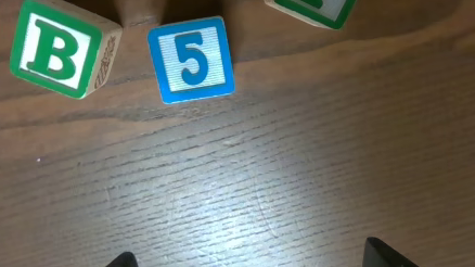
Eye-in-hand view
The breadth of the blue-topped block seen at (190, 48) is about 30 millimetres.
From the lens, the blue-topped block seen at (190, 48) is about 135 millimetres away.
